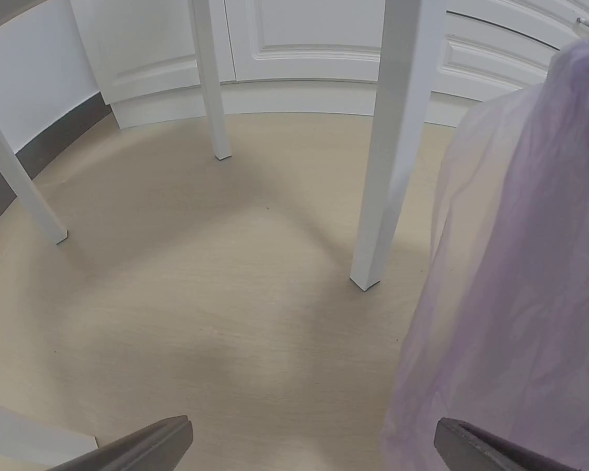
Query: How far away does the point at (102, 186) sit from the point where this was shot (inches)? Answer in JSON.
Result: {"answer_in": 19.5}
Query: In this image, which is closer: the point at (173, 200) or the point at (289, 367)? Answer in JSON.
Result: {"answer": "point at (289, 367)"}
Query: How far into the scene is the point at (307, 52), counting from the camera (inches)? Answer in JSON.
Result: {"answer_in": 21.9}
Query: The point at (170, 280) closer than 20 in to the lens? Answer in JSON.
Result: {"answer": true}
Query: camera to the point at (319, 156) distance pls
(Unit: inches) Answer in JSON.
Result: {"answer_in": 19.5}
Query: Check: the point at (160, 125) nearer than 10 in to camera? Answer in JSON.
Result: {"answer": false}
